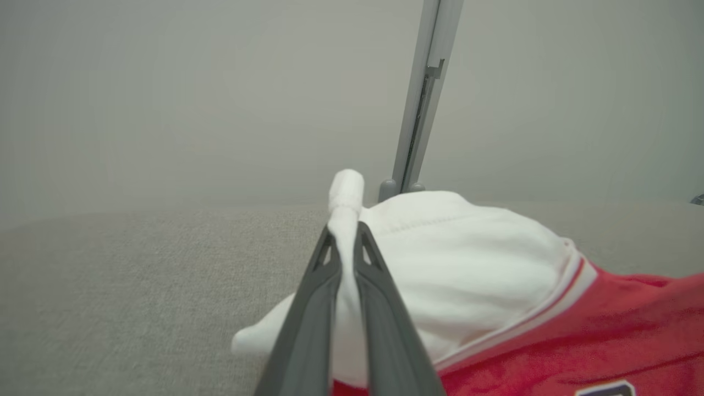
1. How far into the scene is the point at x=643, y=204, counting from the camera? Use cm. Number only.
40
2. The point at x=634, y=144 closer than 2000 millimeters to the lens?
yes
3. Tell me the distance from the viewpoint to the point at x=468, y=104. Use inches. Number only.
22
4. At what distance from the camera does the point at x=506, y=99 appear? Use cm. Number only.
56
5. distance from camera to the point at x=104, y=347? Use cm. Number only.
15
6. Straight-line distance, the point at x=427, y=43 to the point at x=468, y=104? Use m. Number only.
0.15
